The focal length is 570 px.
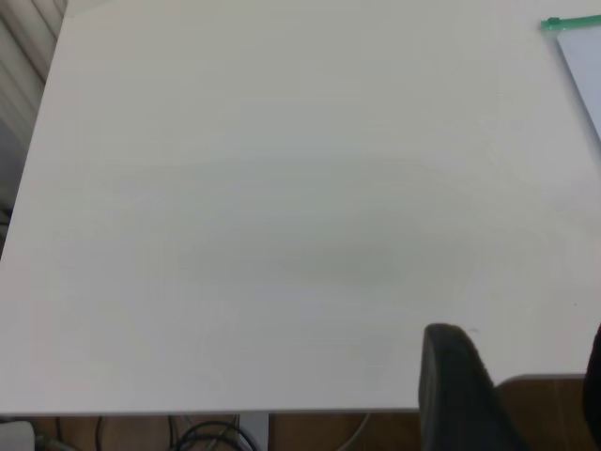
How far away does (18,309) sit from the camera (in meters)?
0.503

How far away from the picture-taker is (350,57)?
599 millimetres

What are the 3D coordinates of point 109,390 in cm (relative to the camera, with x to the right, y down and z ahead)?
(-15.8, 12.7, 46.6)

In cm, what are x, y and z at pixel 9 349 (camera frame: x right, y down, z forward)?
(-24.9, 9.8, 48.8)

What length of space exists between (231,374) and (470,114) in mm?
330

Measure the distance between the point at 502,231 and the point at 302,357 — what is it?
0.673 ft

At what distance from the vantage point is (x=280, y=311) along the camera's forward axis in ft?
1.591

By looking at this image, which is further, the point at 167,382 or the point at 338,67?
the point at 338,67

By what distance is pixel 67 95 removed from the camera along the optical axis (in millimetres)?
603

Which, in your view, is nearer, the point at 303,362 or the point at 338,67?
the point at 303,362

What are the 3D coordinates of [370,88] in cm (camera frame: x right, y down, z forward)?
(6.4, -14.5, 58.0)

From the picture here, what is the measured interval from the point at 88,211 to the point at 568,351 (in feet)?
1.418

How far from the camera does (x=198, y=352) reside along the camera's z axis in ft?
1.554

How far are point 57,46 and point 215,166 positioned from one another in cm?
24.6

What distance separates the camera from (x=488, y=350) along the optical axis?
0.460 metres

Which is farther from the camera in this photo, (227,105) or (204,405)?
(227,105)

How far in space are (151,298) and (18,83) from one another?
0.356 m

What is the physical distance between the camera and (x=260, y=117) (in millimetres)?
573

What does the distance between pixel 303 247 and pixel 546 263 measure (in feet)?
0.675

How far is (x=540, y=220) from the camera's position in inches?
19.93

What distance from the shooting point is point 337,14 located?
62.6cm
